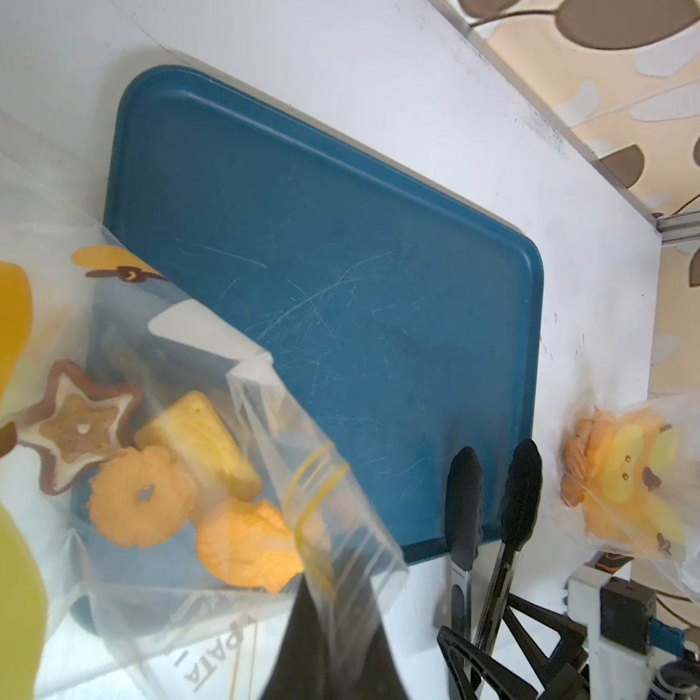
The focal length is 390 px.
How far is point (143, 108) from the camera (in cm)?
19.2
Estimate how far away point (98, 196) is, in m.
0.186
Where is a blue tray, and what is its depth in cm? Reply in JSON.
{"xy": [386, 290], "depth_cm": 28.2}
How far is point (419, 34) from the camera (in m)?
0.304
